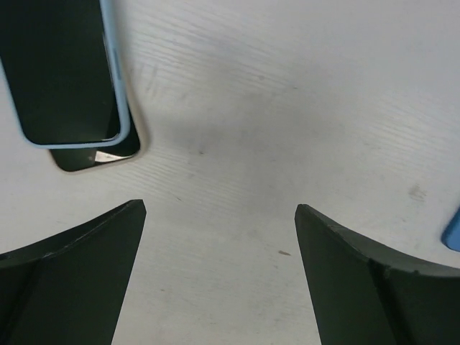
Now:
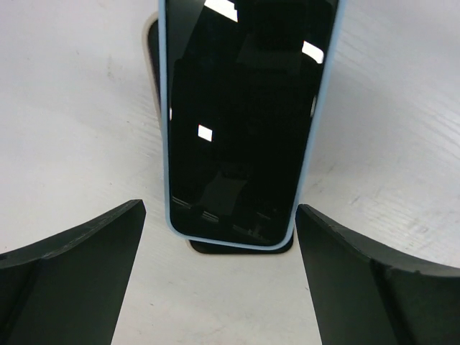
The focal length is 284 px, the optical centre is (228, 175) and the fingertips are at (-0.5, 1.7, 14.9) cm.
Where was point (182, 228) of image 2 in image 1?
[35, 137]
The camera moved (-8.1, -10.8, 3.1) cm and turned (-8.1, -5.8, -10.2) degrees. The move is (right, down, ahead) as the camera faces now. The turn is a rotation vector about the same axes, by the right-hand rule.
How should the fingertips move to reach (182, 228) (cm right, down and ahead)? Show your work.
Same point in image 1: (35, 137)
Lens distortion: small
With the camera's turn undone = (35, 137) rotated by (8.1, 5.8, 10.2) degrees = (81, 68)
Parallax in y = 68 − 228 = -160 px
Pixels from centre = 68 − 175 = -107 px
Depth = (focal length × move down − pixels from centre × move ahead) / parallax = (284 × (-10.8) − (-107) × 3.1) / (-160) = (-3067.2 − (-331.7)) / (-160) = -2735.5 / (-160) = 17.1 cm
Right of the camera = (x − centre x) × depth / focal length = (182 − 228) × 17.1 / 284 = -2.8 cm
Down from the camera = (y − centre y) × depth / focal length = (228 − 175) × 17.1 / 284 = 3.2 cm
Offset = (right, down, depth) − fingertips = (-2.8, 3.2, 17.1) − (-0.5, 1.7, 14.9) = (-2.3, 1.5, 2.2) cm
Between the fingers? no
